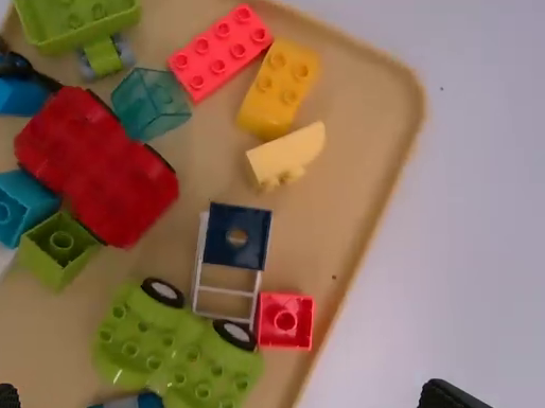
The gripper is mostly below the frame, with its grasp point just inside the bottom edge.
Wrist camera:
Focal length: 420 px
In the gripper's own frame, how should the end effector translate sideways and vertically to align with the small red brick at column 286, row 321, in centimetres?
You'd move 3.9 centimetres right and 7.0 centimetres down.
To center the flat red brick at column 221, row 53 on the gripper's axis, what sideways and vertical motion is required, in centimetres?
You'd move 0.1 centimetres right and 7.3 centimetres up.
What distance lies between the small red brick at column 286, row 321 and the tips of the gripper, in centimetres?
The small red brick at column 286, row 321 is 15.5 centimetres away.
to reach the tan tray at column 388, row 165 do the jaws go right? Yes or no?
yes
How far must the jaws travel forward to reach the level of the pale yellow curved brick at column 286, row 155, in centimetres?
I'd say 16.9 centimetres.
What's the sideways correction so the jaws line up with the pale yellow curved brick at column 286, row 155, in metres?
That's 0.038 metres right.
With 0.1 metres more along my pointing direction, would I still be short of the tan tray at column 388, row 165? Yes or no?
yes
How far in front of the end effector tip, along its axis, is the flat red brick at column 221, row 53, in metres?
The flat red brick at column 221, row 53: 0.214 metres.
